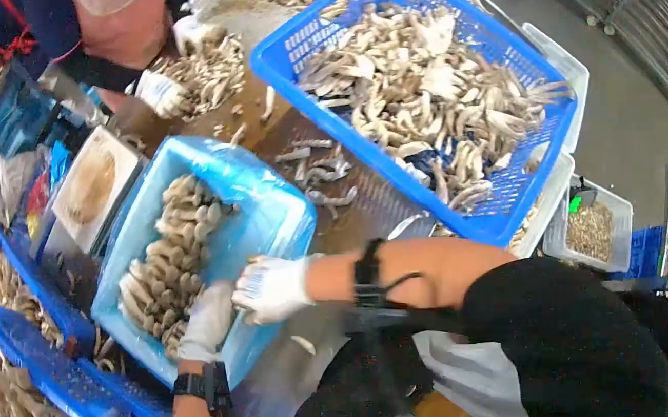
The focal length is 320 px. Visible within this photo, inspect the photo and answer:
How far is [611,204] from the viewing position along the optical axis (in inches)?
53.37

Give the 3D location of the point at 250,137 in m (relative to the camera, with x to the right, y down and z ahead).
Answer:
(-0.191, -0.163, 0.698)

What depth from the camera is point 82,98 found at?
1.34 metres

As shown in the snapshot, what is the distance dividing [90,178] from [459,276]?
73.2 cm

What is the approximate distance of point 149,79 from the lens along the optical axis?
0.61 meters

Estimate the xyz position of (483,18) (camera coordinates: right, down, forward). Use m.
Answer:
(0.356, -0.458, 0.593)

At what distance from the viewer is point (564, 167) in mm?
962

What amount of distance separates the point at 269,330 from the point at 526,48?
0.81 meters

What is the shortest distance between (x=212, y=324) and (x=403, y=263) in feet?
1.02

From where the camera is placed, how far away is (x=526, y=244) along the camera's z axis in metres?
0.95

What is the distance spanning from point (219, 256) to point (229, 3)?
0.81 m

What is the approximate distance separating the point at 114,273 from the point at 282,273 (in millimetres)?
381

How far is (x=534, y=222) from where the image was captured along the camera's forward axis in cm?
100.2

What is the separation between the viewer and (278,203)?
49.8 cm

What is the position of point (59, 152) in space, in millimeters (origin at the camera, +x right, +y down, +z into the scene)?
(-1467, -300, 1186)

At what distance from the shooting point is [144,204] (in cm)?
51.7

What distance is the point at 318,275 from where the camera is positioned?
364 mm

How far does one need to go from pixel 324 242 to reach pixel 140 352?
42.6cm
